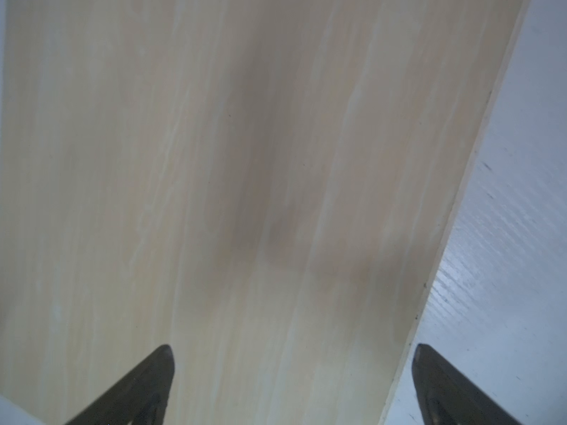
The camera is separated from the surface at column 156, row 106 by 14.1 centimetres.
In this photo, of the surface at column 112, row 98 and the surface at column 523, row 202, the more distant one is the surface at column 112, row 98.
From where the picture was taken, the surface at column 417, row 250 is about 11.7 centimetres away.
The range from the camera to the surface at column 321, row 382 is 13.0 centimetres.
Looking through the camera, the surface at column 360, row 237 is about 12.1 centimetres away.
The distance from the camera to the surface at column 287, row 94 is 12.5 centimetres.
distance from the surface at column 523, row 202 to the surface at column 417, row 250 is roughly 4.6 centimetres
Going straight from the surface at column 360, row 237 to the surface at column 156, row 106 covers 13.7 centimetres.
